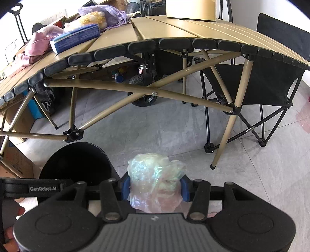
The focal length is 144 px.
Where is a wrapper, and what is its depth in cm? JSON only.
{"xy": [155, 184], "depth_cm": 10.8}
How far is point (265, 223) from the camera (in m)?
0.041
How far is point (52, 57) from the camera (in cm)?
14.0
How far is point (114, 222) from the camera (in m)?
0.052
